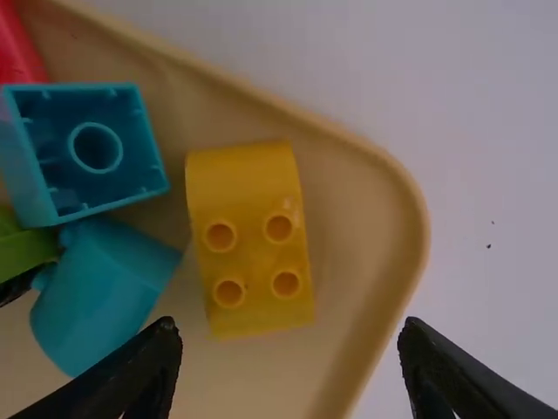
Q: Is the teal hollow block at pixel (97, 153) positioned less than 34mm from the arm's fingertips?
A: No
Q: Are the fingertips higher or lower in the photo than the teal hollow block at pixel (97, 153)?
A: Lower
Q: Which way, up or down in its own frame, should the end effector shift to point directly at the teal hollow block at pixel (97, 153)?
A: Up
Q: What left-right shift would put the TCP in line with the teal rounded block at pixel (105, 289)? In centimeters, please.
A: Left by 4.9cm
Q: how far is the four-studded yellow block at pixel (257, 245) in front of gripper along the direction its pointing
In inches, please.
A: Roughly 0.5in
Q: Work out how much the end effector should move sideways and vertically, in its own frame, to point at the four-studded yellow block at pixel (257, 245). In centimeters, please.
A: Left by 0.9cm, up by 2.2cm
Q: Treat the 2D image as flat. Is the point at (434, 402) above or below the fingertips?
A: Below
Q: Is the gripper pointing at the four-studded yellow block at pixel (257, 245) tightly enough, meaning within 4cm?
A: Yes
